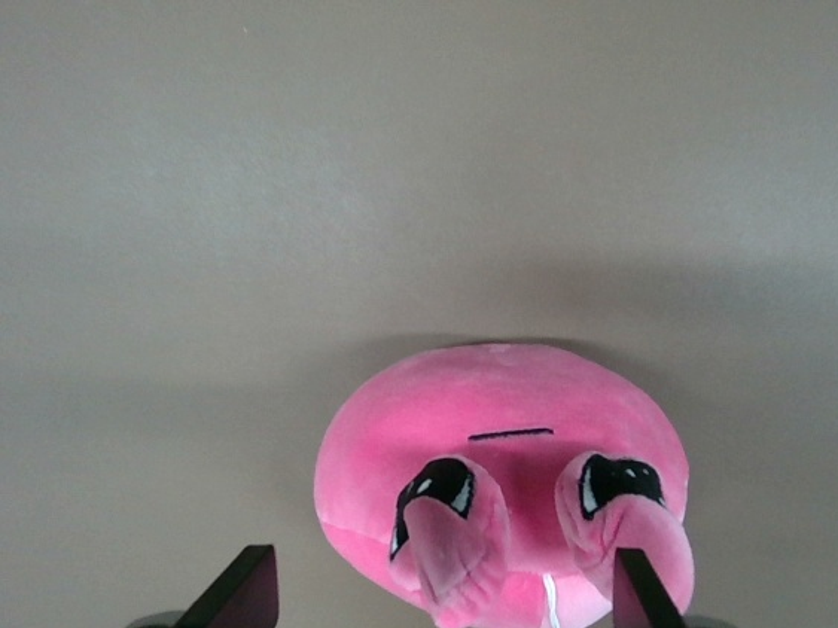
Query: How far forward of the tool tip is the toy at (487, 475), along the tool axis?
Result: 4.0 centimeters
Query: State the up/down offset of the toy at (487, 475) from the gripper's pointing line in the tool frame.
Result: up by 2.0 centimeters
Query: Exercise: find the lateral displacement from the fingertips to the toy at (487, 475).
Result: right by 1.3 centimeters
